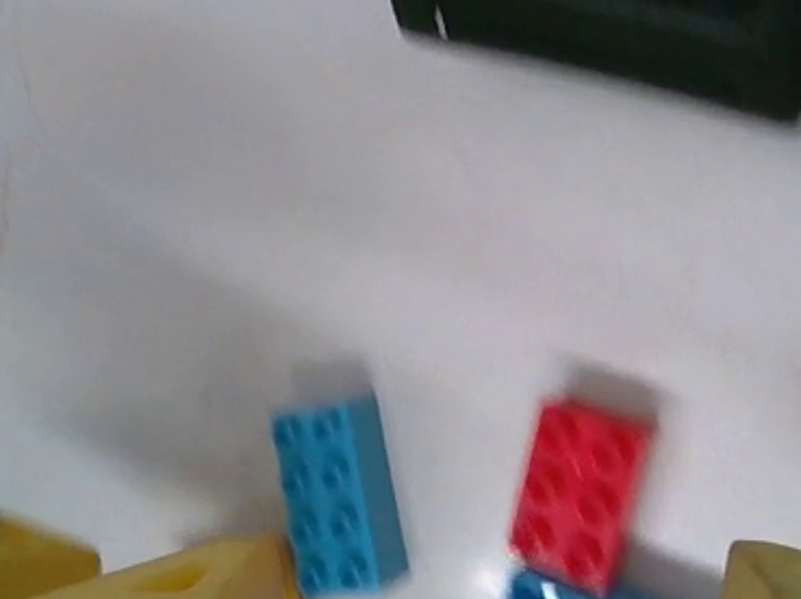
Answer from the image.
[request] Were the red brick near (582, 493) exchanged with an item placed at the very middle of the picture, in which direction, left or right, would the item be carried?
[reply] right
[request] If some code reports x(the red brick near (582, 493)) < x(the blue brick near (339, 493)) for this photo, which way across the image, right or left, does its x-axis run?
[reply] left
